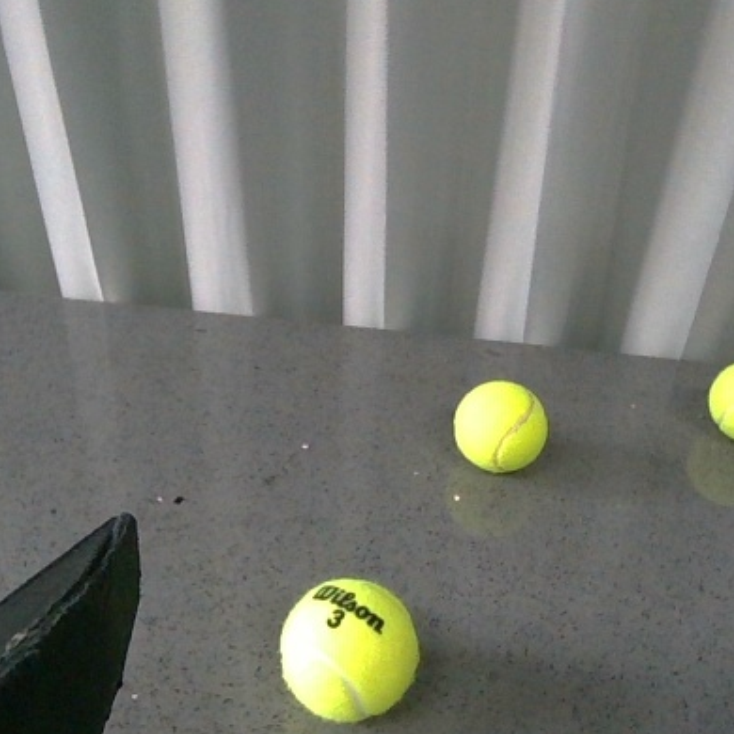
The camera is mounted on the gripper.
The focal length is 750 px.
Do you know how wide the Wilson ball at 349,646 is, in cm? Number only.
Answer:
6.8
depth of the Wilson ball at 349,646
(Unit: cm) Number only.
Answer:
34.4
